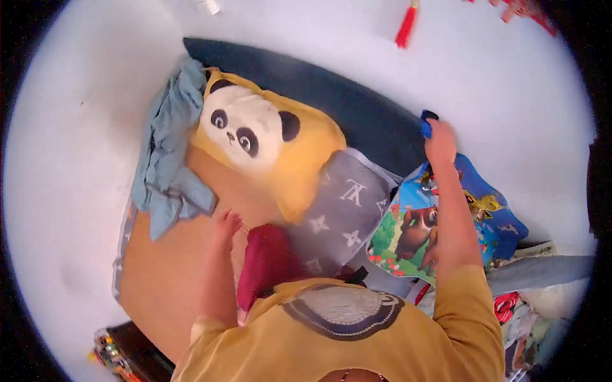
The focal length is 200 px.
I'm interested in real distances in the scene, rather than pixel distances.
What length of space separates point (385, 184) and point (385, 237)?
225 millimetres

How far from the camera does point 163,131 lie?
0.79m

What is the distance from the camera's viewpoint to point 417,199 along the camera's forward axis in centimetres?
68.9

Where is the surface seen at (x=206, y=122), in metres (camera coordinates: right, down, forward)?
(-0.433, -0.298, 0.771)

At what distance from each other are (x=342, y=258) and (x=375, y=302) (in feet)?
1.86

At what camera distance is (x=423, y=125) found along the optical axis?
1.464 ft

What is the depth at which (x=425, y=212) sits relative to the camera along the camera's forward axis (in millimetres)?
681

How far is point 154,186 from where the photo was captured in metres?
0.88

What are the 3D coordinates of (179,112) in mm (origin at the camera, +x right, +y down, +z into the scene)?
(-601, -372, 763)

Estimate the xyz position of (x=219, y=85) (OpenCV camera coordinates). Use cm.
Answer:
(-37.1, -46.2, 72.6)

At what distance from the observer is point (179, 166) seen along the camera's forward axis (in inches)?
33.41

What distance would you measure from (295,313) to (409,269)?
2.087ft

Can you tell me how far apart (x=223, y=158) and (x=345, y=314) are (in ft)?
2.50

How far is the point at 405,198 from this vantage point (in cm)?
69.9

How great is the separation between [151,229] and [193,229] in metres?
0.36

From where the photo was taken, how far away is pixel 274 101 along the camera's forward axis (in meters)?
0.70

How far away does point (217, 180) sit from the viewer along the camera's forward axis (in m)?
0.85
